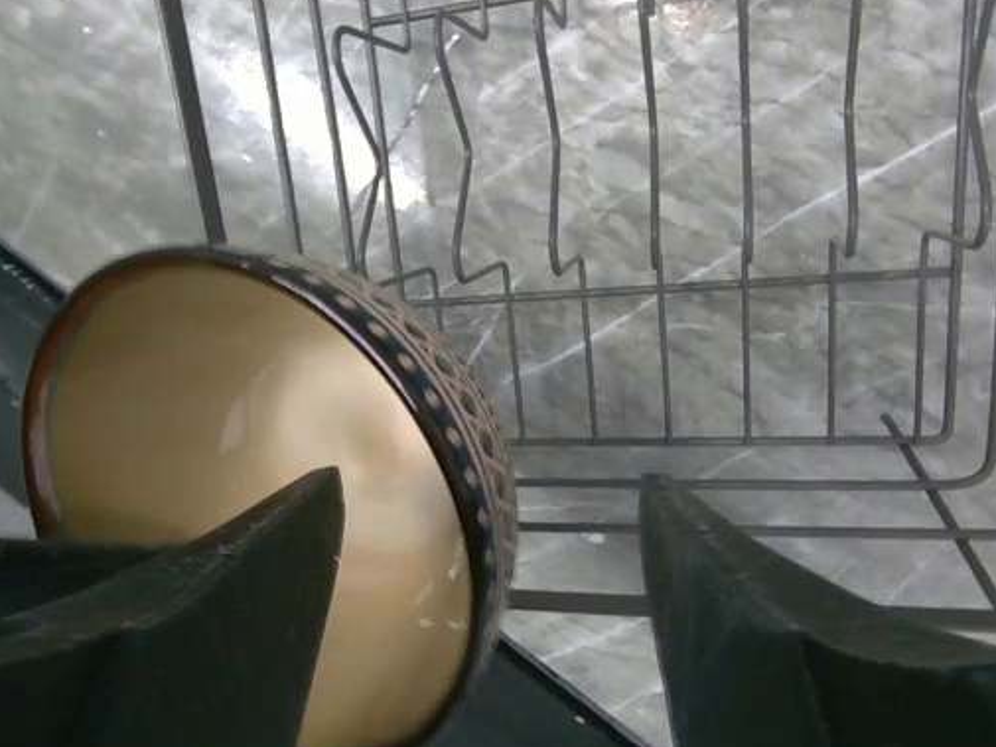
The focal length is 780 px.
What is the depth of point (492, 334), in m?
0.341
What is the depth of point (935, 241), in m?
0.288
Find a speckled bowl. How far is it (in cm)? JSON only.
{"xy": [204, 375], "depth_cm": 17.5}
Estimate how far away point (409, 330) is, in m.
0.143
